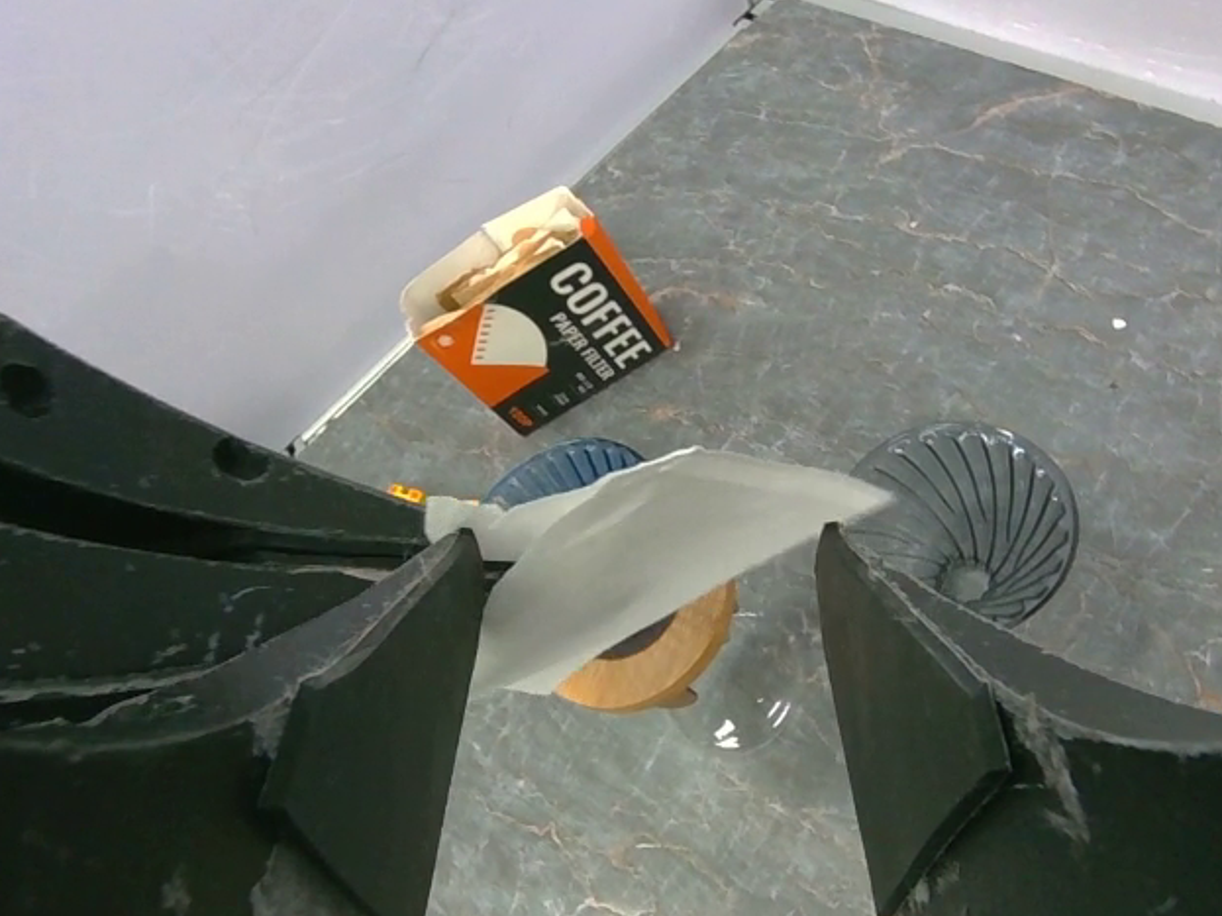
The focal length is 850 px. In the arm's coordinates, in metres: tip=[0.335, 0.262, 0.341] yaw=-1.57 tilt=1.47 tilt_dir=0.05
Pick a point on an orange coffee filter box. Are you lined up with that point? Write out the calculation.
Orange coffee filter box: pixel (530, 312)
Where the gripper would land, going straight down: (679, 580)
Gap right in the picture ≈ -0.191 m
Gap up in the picture ≈ 0.313 m
Picture right, in the arm's axes = (cos(yaw), sin(yaw)) = (cos(-1.57), sin(-1.57)) = (0.001, -1.000)
Picture up, in the arm's axes = (-sin(yaw), cos(yaw)) = (1.000, 0.001)
Move = gap right × picture right + gap up × picture up = -0.191 × (0.001, -1.000) + 0.313 × (1.000, 0.001) = (0.313, 0.191) m
New position = tip + move = (0.335, 0.262) + (0.313, 0.191) = (0.648, 0.453) m
Distance to move = √(0.313² + 0.191²) = 0.367 m
Lined up (within 0.02 m)? 0.367 ≥ 0.02, so no
